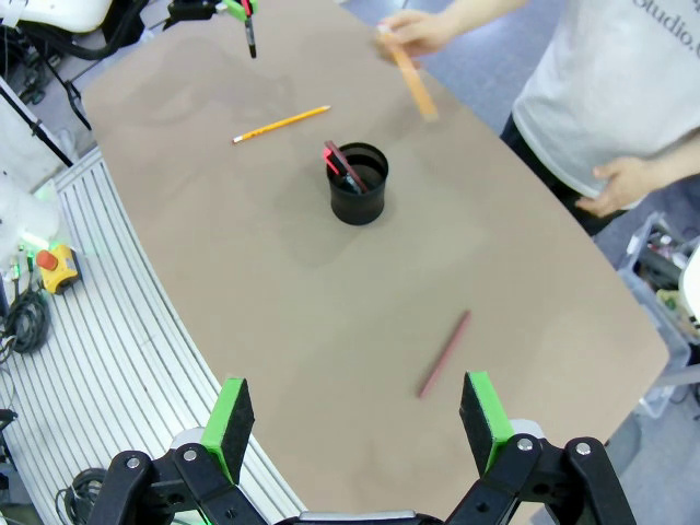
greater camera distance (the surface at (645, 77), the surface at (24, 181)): the surface at (24, 181)
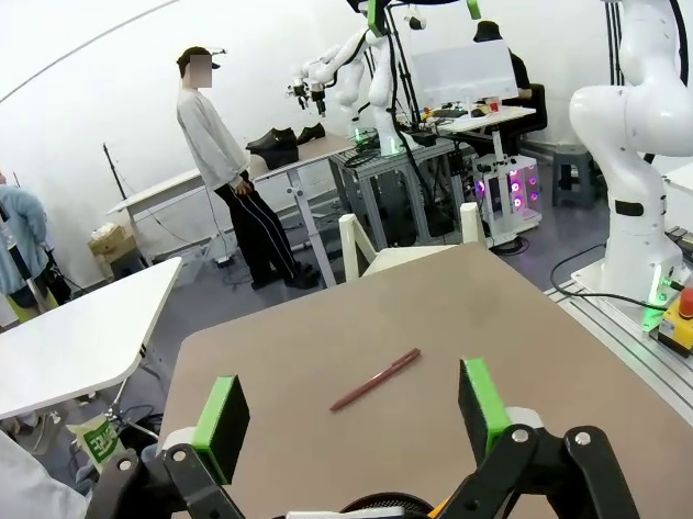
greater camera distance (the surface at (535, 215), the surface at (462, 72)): the surface at (535, 215)
